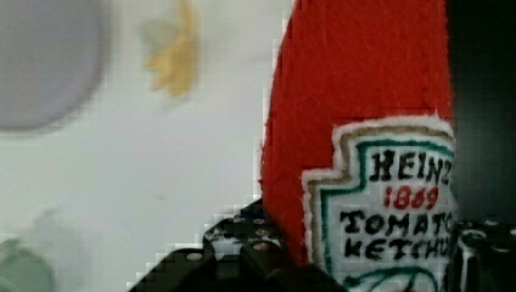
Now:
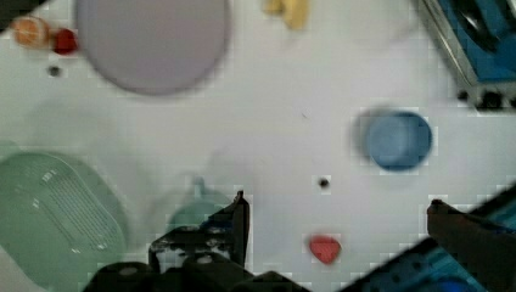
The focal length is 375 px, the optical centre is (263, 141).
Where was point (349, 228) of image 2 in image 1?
out of view
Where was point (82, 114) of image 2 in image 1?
out of view
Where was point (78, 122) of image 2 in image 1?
out of view
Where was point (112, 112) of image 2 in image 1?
out of view
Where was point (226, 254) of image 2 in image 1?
on the gripper
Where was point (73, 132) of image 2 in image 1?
out of view
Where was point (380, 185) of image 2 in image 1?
out of view
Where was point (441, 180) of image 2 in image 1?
out of view
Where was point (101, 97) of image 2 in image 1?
out of view
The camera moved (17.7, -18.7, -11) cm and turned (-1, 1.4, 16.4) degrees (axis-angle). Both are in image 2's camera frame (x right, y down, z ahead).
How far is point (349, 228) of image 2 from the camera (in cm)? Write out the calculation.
Same point in image 1: out of view, so can't triangulate
Depth by eye ~ 55.3 cm
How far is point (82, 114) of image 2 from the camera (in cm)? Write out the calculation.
Same point in image 1: out of view, so can't triangulate
Depth by eye ~ 54.6 cm
